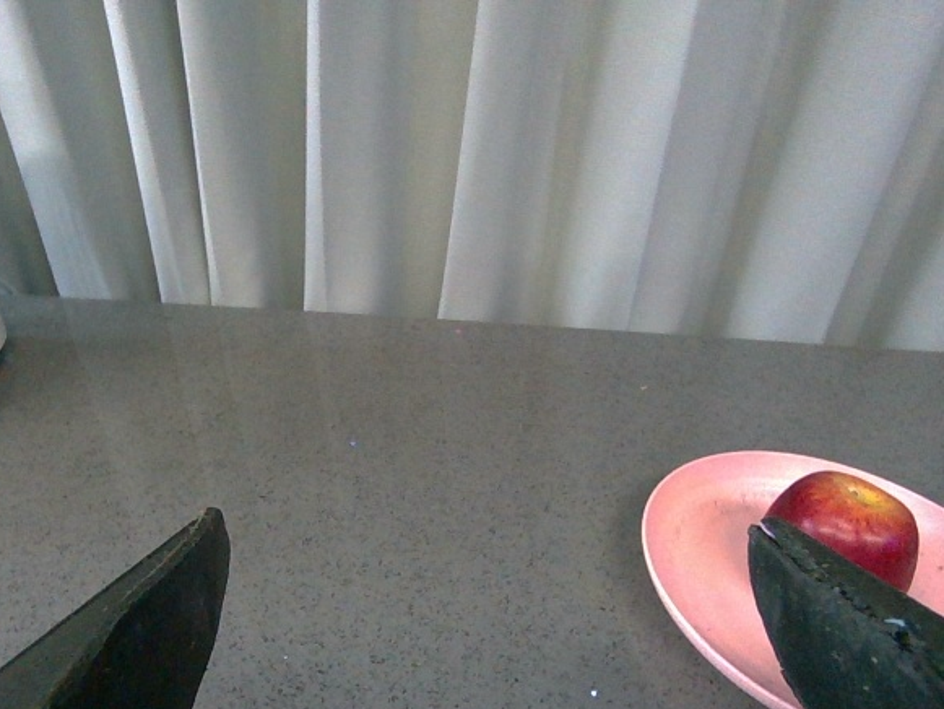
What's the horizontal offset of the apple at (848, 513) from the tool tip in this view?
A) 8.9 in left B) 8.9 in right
B
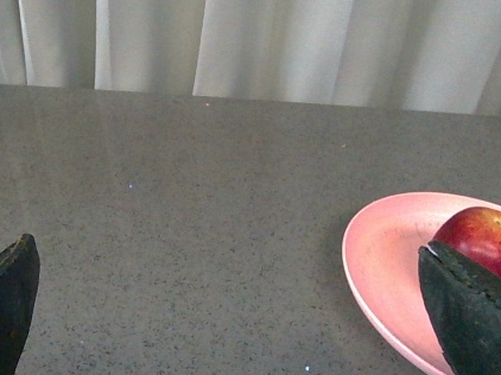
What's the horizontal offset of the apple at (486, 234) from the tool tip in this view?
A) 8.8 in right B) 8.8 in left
A
